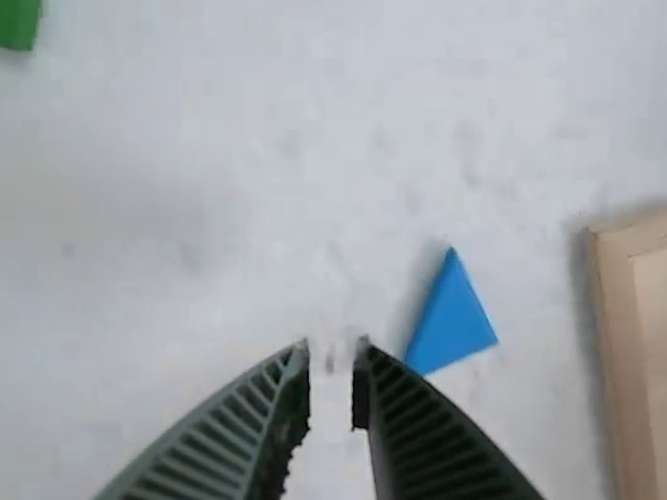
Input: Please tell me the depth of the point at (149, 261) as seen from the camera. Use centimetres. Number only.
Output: 17.9
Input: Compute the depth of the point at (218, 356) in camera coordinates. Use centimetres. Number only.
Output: 18.8
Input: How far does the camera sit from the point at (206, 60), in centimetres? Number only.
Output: 16.2
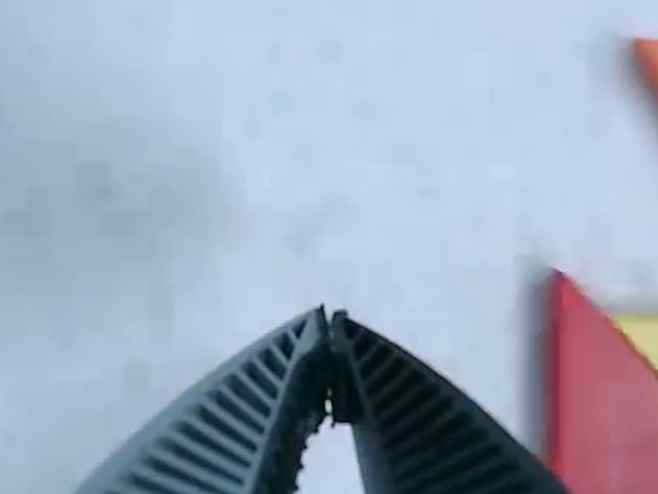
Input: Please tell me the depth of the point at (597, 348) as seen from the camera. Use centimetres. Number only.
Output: 17.1
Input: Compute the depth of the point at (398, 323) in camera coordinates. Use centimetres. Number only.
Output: 17.8
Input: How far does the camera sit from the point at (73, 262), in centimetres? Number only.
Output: 17.8
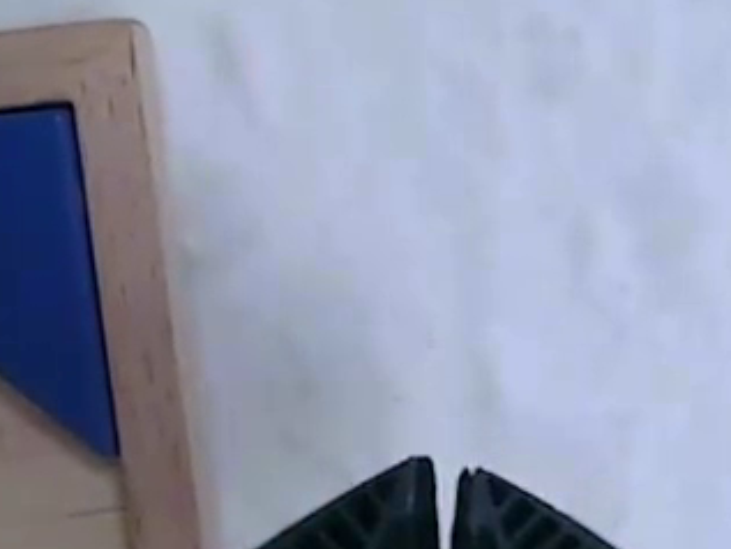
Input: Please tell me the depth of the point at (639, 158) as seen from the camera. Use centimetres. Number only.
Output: 14.5
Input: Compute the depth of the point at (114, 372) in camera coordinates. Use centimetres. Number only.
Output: 15.0
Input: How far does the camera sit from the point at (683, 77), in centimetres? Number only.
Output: 14.4
